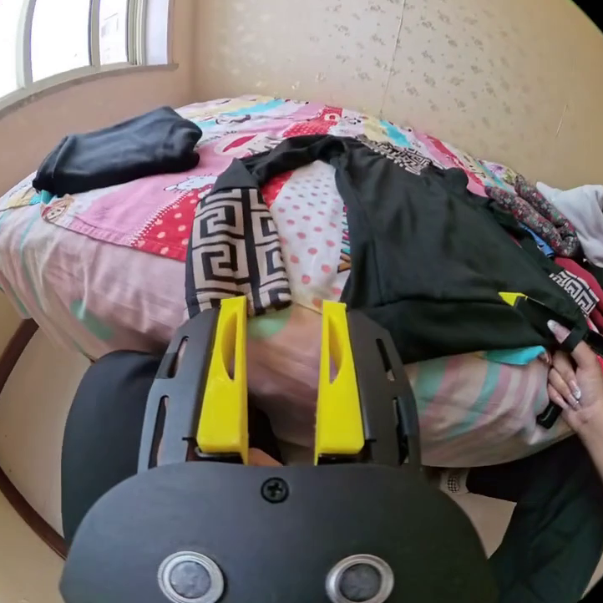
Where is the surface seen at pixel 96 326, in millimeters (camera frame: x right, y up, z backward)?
(-245, -28, -216)

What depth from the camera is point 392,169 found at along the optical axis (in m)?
0.452

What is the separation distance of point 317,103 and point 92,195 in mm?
1506

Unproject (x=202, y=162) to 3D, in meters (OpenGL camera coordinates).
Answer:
(-0.186, 0.270, -0.386)

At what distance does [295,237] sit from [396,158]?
1.612ft

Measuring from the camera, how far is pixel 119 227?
0.217 metres

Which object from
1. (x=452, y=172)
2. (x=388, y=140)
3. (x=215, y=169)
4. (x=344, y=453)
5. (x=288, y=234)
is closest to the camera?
(x=344, y=453)

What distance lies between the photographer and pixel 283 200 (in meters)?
0.292

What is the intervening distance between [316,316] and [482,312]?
0.192m

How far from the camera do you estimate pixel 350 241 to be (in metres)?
0.255

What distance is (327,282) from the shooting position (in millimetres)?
220

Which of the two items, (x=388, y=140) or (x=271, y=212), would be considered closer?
(x=271, y=212)

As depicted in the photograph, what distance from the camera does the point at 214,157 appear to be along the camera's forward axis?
405mm

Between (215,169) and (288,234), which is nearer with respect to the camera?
(288,234)

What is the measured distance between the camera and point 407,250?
270mm

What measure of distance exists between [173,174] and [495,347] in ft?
1.721

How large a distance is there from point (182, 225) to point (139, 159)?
235 mm

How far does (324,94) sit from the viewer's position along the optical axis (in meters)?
1.154

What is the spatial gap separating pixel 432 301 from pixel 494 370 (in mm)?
110

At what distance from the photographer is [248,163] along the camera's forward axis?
337 mm

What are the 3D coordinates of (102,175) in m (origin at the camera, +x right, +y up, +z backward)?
(-0.332, 0.217, -0.276)

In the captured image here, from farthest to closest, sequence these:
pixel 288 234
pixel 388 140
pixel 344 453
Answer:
pixel 388 140 > pixel 288 234 > pixel 344 453

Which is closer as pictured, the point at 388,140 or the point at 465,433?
the point at 465,433
